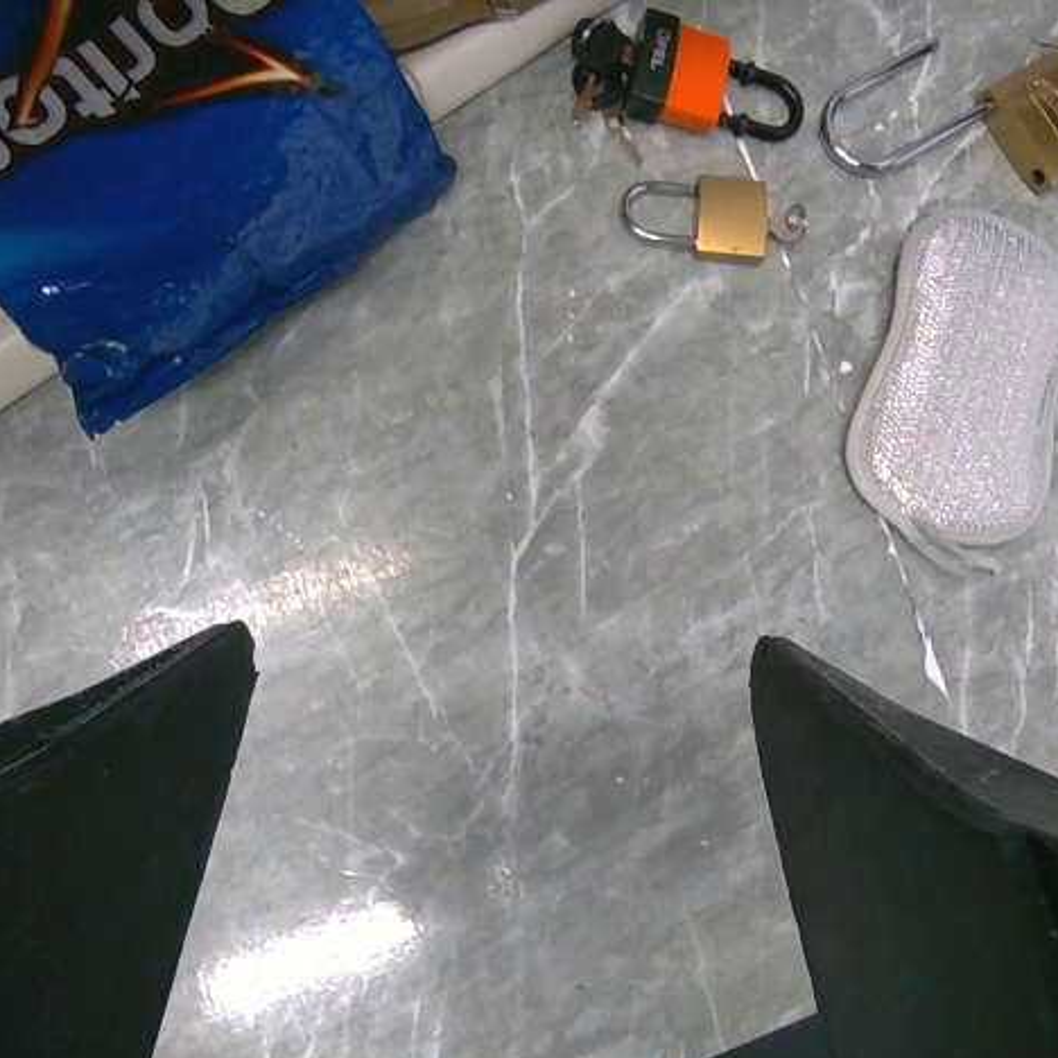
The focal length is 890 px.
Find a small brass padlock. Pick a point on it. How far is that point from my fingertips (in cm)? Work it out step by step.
Where the fingertips would meet: pixel (499, 653), depth ≈ 14.9 cm
Small brass padlock: pixel (731, 204), depth ≈ 38.9 cm
Forward = object depth - fingertip depth = 38.9 - 14.9 = 24.0 cm
Right of the fingertips ≈ 9.3 cm
Down from the fingertips ≈ -17.0 cm
Distance = √(forward² + right² + down²) = √(24.0² + 9.3² + (-17.0)²) = 30.8 cm
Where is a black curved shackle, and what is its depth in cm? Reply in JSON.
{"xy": [742, 68], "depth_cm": 40.4}
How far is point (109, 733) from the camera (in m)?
0.101
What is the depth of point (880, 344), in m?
0.402
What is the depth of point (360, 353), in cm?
37.3
